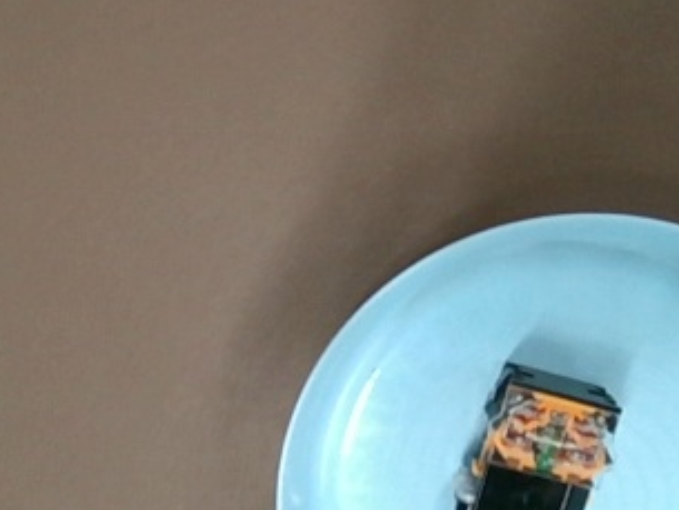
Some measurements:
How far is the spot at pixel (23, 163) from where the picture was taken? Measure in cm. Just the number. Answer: 28.4
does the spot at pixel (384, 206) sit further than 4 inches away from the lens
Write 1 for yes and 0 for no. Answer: 1
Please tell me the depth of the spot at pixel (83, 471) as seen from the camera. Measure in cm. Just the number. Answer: 29.3
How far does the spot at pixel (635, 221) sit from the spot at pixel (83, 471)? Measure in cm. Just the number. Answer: 19.7
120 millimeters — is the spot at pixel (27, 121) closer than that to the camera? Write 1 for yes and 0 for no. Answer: 0
